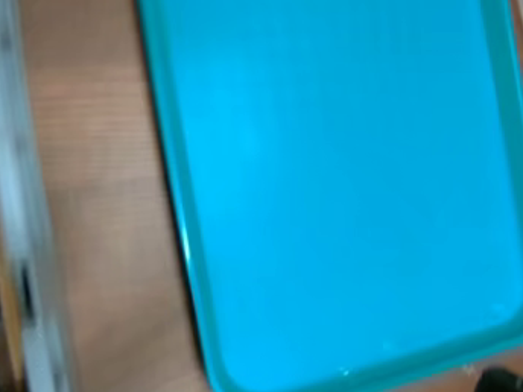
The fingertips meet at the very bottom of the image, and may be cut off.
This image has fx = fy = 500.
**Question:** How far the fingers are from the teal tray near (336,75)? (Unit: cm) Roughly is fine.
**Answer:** 31cm

